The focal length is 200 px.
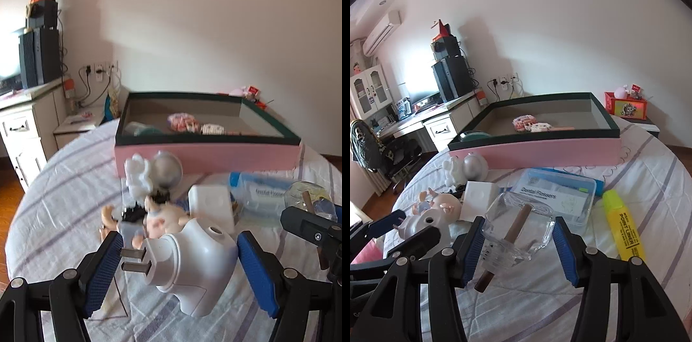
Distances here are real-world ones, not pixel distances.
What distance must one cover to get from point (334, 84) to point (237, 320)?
7.249 ft

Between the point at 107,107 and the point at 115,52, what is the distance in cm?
40.6

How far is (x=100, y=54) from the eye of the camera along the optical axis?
45.02 inches

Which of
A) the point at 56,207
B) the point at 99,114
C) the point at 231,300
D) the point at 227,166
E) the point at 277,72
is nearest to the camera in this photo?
the point at 231,300

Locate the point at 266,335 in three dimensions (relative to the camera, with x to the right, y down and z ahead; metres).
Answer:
(0.072, 0.123, 0.097)

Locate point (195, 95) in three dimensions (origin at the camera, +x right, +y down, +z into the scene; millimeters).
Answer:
(56, -175, 434)

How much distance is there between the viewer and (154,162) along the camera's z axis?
22.0 cm

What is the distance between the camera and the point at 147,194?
0.681 ft

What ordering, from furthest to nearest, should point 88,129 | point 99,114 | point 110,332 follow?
point 99,114 → point 88,129 → point 110,332

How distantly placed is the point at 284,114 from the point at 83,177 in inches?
69.63

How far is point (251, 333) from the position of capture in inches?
3.97

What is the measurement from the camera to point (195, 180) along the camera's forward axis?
0.840 ft

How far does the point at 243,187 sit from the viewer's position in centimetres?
20.8

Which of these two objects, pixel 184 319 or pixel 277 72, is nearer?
pixel 184 319

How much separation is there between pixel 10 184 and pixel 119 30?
1446 mm

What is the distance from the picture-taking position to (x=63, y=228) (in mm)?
178

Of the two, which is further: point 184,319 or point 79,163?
point 79,163

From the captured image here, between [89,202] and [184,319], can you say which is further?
[89,202]

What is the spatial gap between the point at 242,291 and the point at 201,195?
9.5cm

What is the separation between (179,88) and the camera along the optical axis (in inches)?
53.18

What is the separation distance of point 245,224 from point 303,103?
1.82 metres

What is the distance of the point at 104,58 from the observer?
116.3 cm

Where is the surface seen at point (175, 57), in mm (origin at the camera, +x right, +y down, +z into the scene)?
(24, -789, 1218)
